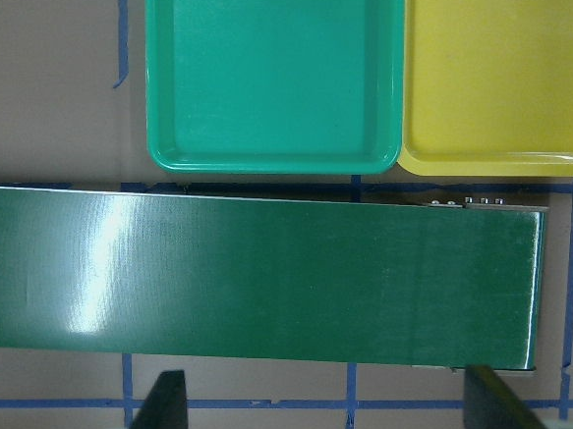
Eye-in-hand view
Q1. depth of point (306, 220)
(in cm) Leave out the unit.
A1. 41.5

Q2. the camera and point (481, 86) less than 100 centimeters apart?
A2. yes

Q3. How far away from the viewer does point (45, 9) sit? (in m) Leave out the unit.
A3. 0.467

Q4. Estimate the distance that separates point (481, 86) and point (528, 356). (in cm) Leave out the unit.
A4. 27.1

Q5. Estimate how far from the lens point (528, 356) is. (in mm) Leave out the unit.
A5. 426

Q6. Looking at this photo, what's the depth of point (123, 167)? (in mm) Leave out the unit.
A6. 480

